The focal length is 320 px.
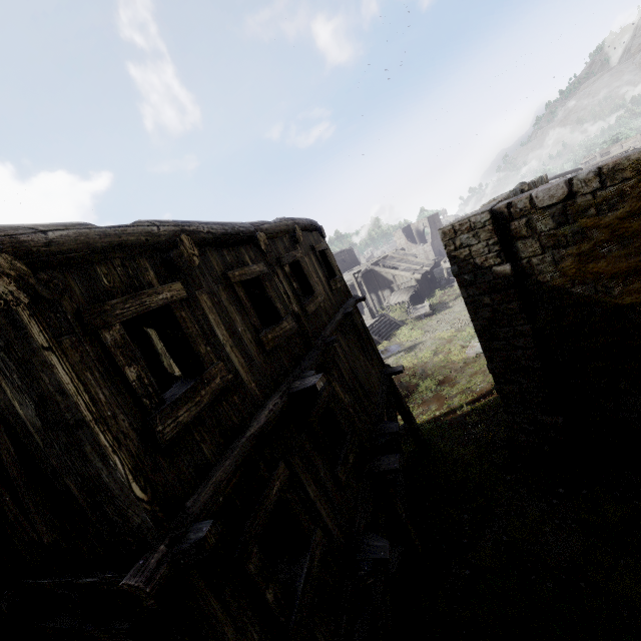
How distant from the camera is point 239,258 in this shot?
18.7 feet

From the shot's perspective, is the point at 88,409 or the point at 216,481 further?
the point at 216,481

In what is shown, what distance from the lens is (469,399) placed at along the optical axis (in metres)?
15.0

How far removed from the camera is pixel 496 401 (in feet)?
44.9

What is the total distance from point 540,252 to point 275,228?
6147 millimetres

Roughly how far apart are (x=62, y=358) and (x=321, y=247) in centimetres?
764

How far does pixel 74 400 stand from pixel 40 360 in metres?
0.39

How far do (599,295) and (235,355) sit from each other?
7.83 meters

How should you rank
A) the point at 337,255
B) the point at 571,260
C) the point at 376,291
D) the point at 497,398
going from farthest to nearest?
the point at 337,255
the point at 376,291
the point at 497,398
the point at 571,260

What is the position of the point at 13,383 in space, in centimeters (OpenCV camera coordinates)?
(-232, 47, 242)

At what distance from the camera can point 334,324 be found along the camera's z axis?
817cm

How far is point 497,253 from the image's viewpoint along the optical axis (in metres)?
7.78

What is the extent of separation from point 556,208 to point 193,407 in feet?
26.5

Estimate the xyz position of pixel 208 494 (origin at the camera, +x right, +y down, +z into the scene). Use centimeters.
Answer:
(-109, 169, 312)

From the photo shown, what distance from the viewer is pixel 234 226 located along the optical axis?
5.85 meters

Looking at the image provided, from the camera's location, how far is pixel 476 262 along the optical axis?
816cm

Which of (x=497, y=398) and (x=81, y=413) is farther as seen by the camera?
(x=497, y=398)

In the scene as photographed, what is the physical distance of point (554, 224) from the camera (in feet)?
23.2

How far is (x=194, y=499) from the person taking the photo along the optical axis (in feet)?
10.00

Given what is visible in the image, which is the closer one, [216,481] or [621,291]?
[216,481]

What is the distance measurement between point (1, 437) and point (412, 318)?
29.2 metres

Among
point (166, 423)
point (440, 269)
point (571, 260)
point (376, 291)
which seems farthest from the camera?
point (440, 269)

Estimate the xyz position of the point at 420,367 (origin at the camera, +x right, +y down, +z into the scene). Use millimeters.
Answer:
(6306, 2947, 20281)
